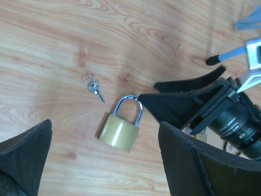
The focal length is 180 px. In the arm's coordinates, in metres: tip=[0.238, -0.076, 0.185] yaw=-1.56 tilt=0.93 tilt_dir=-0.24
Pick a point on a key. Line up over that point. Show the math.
Key: at (95, 87)
Where the gripper would land: (72, 113)
Gap right in the image ≈ 0.038 m
Gap up in the image ≈ 0.046 m
Image right, in the arm's axes = (cos(yaw), sin(yaw)) = (cos(-1.56), sin(-1.56)) = (0.011, -1.000)
Image up, in the arm's axes = (-sin(yaw), cos(yaw)) = (1.000, 0.011)
Move = gap right · image right + gap up · image up = 0.038 · (0.011, -1.000) + 0.046 · (1.000, 0.011) = (0.046, -0.037) m
Target = tip + move = (0.238, -0.076) + (0.046, -0.037) = (0.284, -0.113) m
Distance to move = √(0.046² + (-0.037)²) = 0.059 m
Already lined up (within 0.02 m)? 0.059 ≥ 0.02, so no
